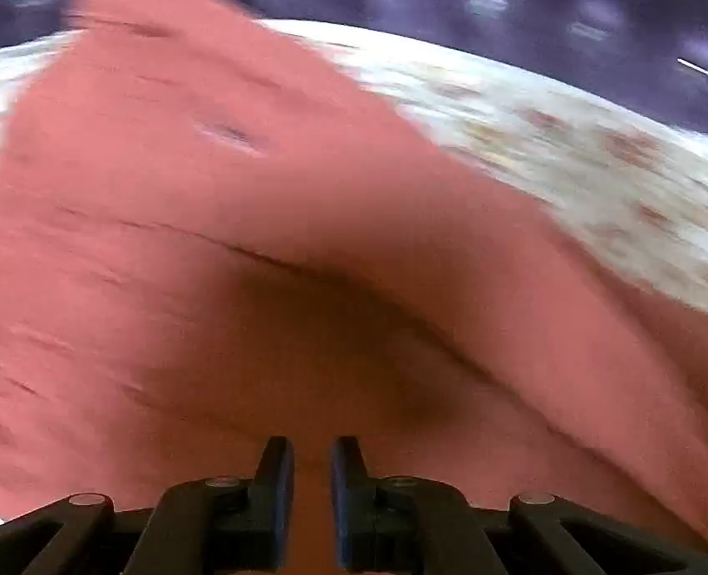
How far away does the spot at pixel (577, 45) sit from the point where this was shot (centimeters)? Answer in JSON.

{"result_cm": 47.3}

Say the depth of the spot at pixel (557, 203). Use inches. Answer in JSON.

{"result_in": 13.9}

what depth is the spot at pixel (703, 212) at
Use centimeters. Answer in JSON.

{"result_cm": 37.3}

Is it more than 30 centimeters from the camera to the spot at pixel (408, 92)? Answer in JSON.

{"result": true}

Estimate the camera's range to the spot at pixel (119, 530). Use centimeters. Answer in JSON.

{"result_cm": 8.7}

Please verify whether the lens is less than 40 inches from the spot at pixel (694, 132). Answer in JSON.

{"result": true}

